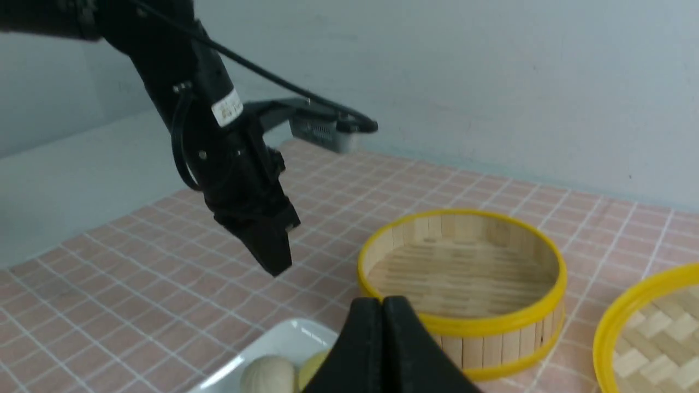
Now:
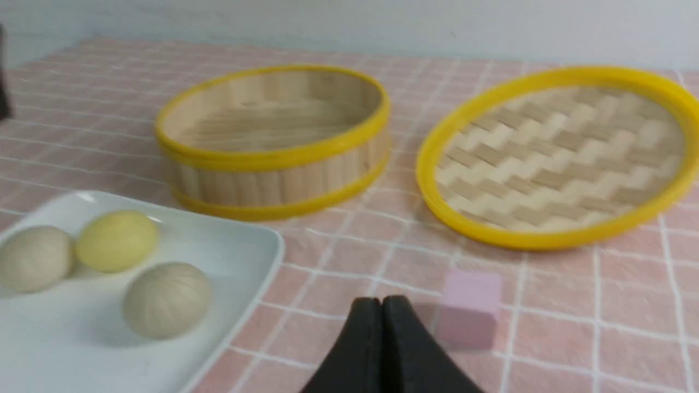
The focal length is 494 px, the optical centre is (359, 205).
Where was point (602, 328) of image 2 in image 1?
out of view
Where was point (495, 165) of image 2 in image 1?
[677, 362]
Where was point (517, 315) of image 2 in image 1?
out of view
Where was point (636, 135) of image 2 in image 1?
out of view
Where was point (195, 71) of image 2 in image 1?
[379, 187]
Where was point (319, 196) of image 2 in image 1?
[494, 362]
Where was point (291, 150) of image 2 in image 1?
[476, 324]
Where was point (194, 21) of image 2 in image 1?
[381, 135]
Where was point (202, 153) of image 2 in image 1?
hidden
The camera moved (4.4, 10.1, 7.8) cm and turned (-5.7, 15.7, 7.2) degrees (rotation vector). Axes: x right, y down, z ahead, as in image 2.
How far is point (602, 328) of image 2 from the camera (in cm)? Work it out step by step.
Match in image 1: out of view, so can't triangulate
Depth ≈ 30.9 cm
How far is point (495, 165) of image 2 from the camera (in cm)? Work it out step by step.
Match in image 1: (677, 362)
Lens distortion: small
Without the rotation = (677, 362) rotated by (5.7, -15.7, -7.2) degrees = (518, 266)
Parallax in y = 266 − 165 = 101 px
Pixels from centre = 266 − 205 = 61 px
Depth = (focal length × move down − pixels from centre × move ahead) / parallax = (494 × 10.1 − 61 × 7.8) / 101 = (4989.4 − 475.8) / 101 = 4513.6 / 101 = 44.7 cm
